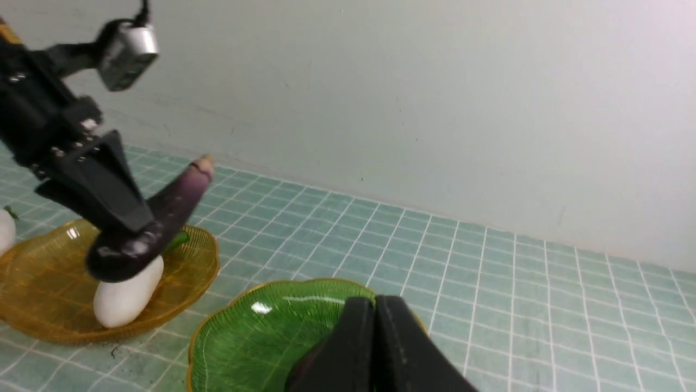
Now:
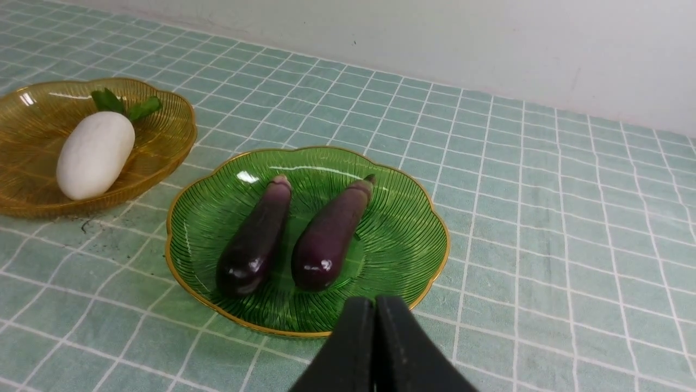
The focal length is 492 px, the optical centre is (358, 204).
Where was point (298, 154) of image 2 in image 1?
[308, 286]
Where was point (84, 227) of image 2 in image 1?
[113, 353]
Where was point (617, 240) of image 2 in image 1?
[603, 372]
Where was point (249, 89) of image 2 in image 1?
[266, 220]
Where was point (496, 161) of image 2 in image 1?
[490, 292]
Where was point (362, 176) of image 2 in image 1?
hidden
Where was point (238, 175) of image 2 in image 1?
[253, 306]
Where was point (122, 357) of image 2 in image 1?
out of view
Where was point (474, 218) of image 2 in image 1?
[469, 347]
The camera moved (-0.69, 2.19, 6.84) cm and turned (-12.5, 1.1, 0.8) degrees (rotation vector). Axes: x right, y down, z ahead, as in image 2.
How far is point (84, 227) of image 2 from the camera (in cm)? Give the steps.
In image 1: (113, 353)
Lens distortion: small
Without the rotation = (113, 353) rotated by (12.5, -1.1, -0.8) degrees = (113, 246)
Disparity in x = 113 - 84 = 29 px
Pixels from centre = 113 - 358 = -245 px
Depth = (focal length * move right - pixels from centre * move ahead) / disparity = (492 * (-0.69) - (-245) * 6.84) / 29 = (-339.48 - (-1675.8)) / 29 = 1336.32 / 29 = 46.1 cm
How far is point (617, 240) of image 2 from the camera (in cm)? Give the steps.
In image 1: (603, 372)
Lens distortion: small
Without the rotation = (603, 372) rotated by (12.5, -1.1, -0.8) degrees = (582, 255)
Disparity in x = 582 - 617 = -35 px
Pixels from centre = 582 - 358 = 224 px
Depth = (focal length * move right - pixels from centre * move ahead) / disparity = (492 * (-0.69) - 224 * 6.84) / (-35) = (-339.48 - 1532.16) / (-35) = -1871.64 / (-35) = 53.5 cm
